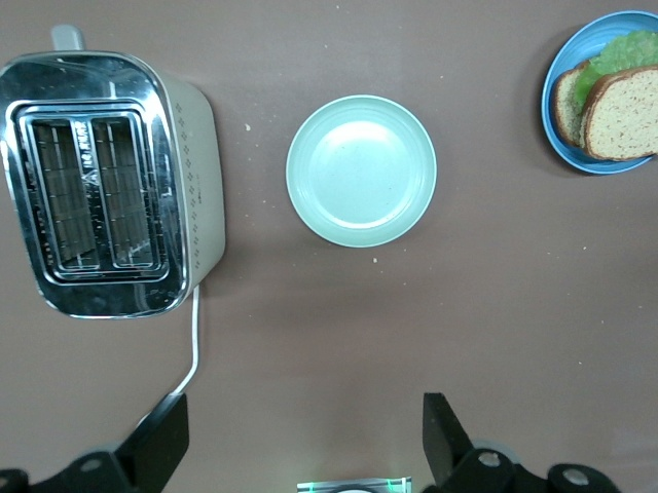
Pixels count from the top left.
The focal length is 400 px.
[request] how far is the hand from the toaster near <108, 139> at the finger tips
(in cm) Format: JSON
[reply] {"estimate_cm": 33.7}
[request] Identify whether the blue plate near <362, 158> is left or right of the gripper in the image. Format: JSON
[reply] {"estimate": "right"}
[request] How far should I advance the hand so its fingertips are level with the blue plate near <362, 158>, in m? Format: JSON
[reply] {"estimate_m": 0.386}
